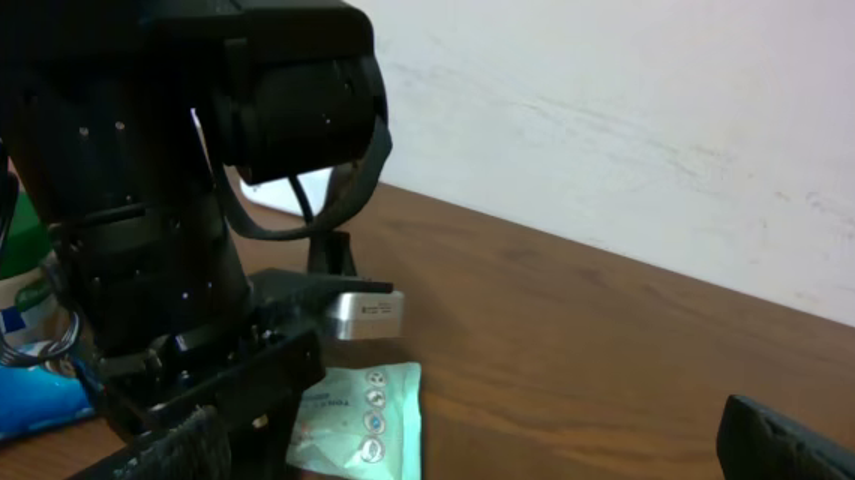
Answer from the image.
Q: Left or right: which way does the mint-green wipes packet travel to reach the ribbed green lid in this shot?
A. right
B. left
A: B. left
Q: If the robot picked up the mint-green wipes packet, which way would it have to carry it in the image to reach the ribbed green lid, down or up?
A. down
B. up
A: B. up
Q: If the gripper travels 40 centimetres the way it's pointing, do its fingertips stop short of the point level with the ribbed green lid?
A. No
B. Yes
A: A. No
